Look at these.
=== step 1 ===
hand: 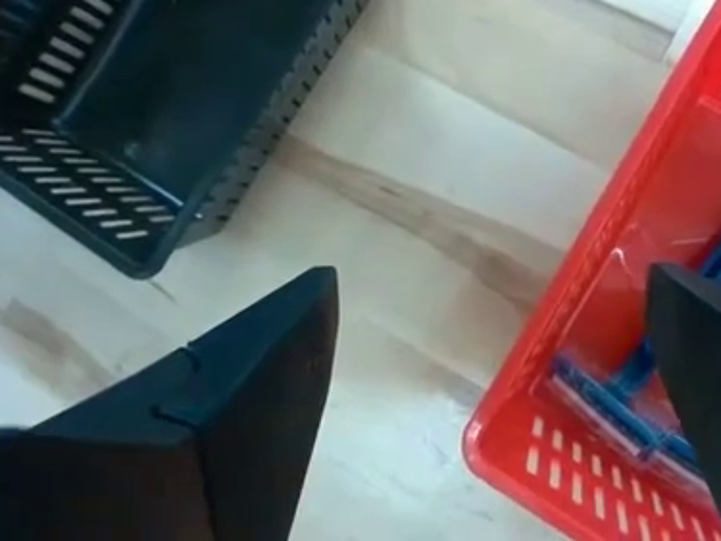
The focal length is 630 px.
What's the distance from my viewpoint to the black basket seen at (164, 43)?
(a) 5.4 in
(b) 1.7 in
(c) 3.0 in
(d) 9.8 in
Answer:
(d)
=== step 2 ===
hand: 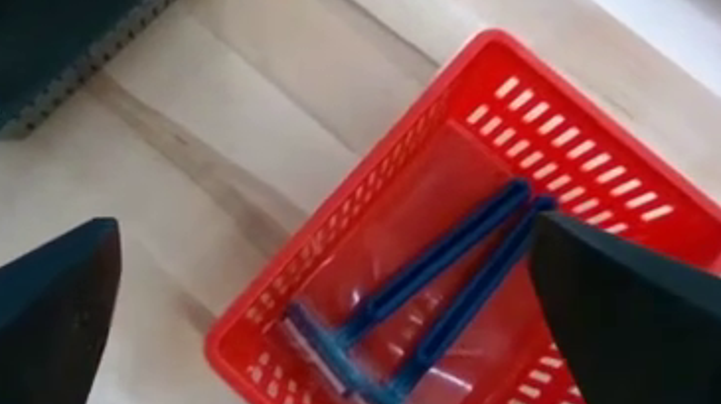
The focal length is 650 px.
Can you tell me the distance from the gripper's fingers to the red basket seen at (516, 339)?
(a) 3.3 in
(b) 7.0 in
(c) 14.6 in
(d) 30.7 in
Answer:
(b)
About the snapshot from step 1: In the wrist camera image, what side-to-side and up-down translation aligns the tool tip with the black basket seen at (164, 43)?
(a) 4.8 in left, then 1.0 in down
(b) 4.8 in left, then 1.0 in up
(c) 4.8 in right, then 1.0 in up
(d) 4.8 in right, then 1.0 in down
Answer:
(b)
